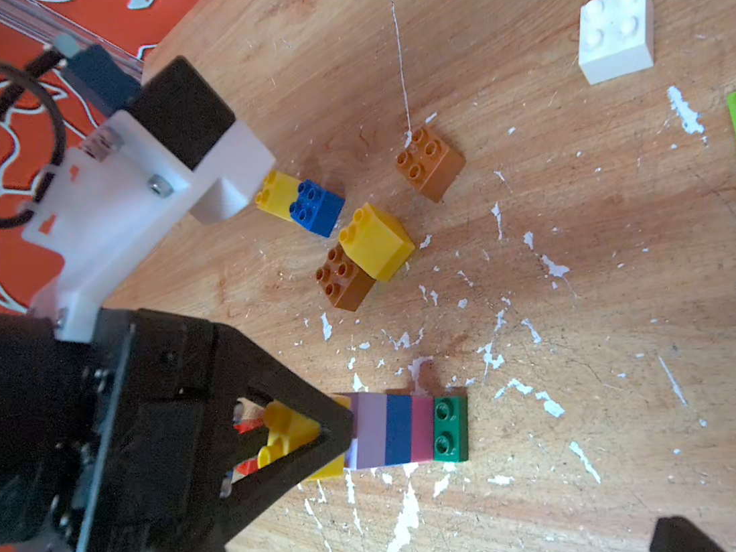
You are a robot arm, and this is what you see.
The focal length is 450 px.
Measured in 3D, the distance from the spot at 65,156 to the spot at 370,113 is 238 millimeters.
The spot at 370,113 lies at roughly 363 millimeters from the camera.
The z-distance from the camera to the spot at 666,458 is 169 millimeters.
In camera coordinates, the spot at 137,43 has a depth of 823 millimeters.
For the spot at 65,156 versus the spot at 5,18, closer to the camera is the spot at 65,156.
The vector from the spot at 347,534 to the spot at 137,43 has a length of 824 millimeters.
